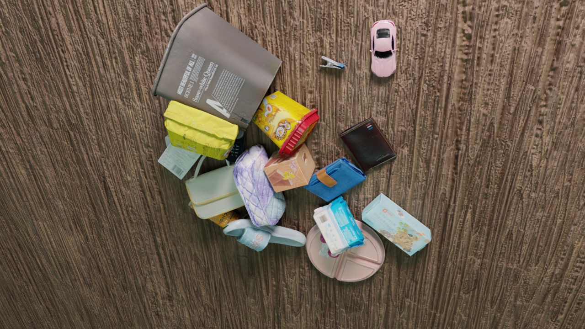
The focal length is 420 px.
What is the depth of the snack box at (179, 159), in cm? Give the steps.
Edge pixels: (166, 146), (192, 166)
True size ≈ 8.9 cm
Size in the image = √((192 - 166)² + (166 - 146)²) = 33 px
Distance from the camera = focal length · true size / size in the image = 420 · 8.9 / 33 = 113.3 cm
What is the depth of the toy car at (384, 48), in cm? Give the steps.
Edge pixels: (383, 19), (383, 77)
True size ≈ 12.3 cm
Size in the image = 77 - 19 = 58 px
Distance from the camera = focal length · true size / size in the image = 420 · 12.3 / 58 = 89.1 cm
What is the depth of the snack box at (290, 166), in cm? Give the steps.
Edge pixels: (266, 176), (314, 161)
True size ≈ 12.7 cm
Size in the image = √((314 - 266)² + (176 - 161)²) = 50 px
Distance from the camera = focal length · true size / size in the image = 420 · 12.7 / 50 = 106.7 cm
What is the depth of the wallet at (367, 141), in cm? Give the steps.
Edge pixels: (355, 125), (380, 164)
True size ≈ 11.5 cm
Size in the image = √((380 - 355)² + (164 - 125)²) = 46 px
Distance from the camera = focal length · true size / size in the image = 420 · 11.5 / 46 = 105.0 cm
